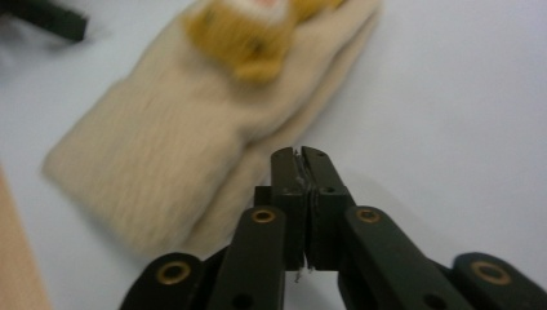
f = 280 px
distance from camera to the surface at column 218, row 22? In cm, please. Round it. 14
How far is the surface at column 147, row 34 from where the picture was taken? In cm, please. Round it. 21
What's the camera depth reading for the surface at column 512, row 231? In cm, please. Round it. 12
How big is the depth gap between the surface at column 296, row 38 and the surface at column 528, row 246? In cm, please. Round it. 4
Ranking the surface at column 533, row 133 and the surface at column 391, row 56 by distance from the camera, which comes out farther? surface at column 391, row 56
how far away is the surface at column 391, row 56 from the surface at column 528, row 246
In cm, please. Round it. 12
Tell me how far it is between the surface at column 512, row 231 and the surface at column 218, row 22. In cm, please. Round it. 16
